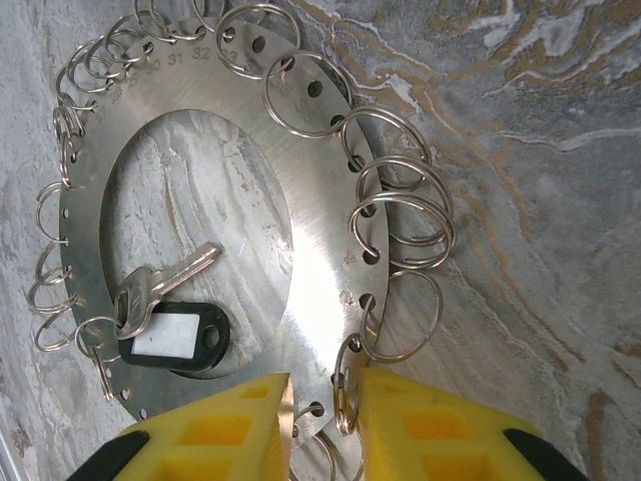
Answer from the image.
Q1. what is distance between the silver key at [141, 291] and the black tag at [185, 340]
Roughly is fine. Tell me briefly.
A1. 1 inch or so.

Q2. Looking at this photo, what's the depth of the black tag at [185, 340]? Roughly is fine. Tell me briefly.
A2. Depth: 5 inches.

Q3. Before the grasp: does the black tag at [185, 340] fit within a 0.37 inches grip aperture? True or false?
A3. false

